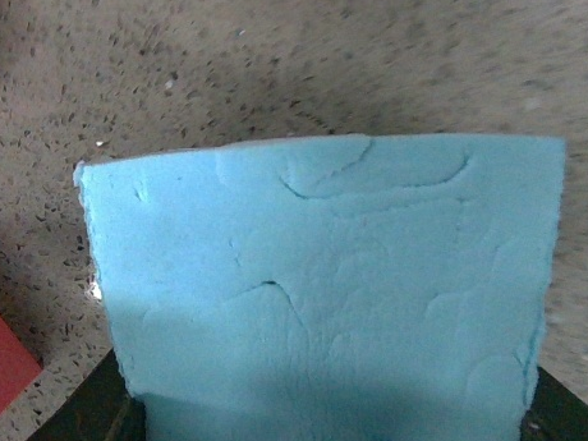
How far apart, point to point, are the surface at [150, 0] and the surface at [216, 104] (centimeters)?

3.7cm

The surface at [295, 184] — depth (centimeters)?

6.4cm

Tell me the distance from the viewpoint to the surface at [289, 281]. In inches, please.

2.6in

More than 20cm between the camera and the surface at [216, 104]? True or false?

false

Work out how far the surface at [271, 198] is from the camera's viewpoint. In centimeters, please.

6.4cm

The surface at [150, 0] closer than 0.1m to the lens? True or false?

false

